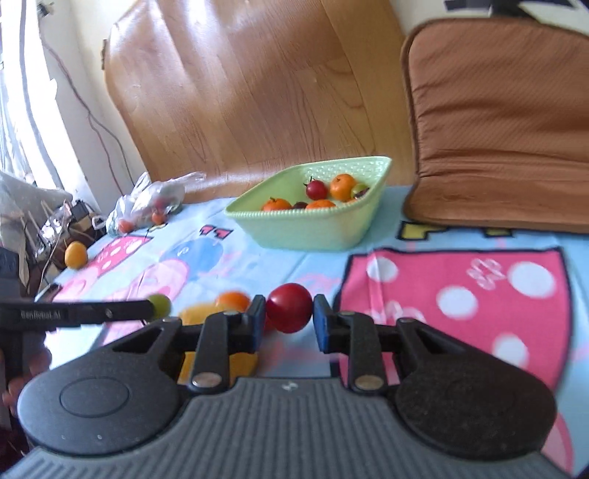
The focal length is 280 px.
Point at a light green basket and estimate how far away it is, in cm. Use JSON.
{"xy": [331, 228], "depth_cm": 25.0}
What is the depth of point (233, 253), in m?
0.337
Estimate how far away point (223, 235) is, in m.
0.396
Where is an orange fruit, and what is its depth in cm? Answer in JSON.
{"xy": [233, 300], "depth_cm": 18.7}
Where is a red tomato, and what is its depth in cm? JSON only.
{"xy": [289, 308], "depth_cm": 13.4}
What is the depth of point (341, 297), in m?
0.211
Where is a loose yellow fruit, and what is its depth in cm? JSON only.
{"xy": [76, 254], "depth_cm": 50.4}
